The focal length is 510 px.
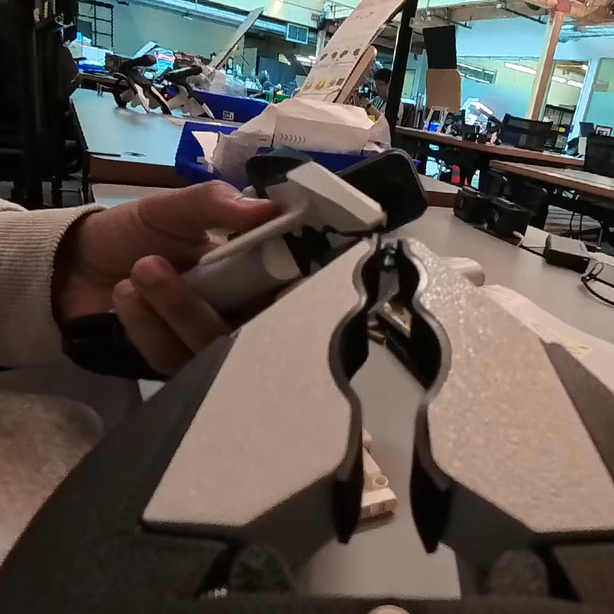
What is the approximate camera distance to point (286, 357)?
0.304 feet

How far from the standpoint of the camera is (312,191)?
0.182m

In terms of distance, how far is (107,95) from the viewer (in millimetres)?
2268

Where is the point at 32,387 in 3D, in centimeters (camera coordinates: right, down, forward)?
(-14.1, 4.1, 30.5)

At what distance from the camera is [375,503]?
22.7cm

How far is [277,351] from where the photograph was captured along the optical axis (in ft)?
0.310

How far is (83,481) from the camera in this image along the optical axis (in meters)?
0.076

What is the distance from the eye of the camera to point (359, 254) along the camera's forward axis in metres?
0.120

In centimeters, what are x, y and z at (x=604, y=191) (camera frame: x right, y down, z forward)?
(120.1, -46.8, 186.8)

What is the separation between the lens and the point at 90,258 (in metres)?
0.280

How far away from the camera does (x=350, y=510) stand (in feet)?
0.257

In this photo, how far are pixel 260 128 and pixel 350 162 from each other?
0.429ft

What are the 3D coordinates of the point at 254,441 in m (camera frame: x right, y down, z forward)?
(-0.007, 0.019, 0.078)
